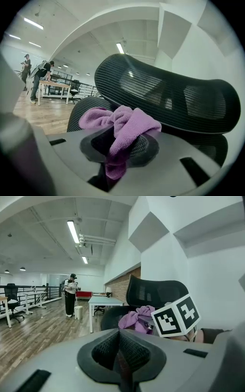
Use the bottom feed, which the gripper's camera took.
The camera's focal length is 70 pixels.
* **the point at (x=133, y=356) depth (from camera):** 7.3 centimetres.
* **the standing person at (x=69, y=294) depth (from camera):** 210.6 centimetres.
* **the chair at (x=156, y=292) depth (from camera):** 35.0 centimetres.
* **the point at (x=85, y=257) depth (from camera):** 372.0 centimetres.
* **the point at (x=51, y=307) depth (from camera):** 269.1 centimetres.
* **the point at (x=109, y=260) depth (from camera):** 332.4 centimetres.
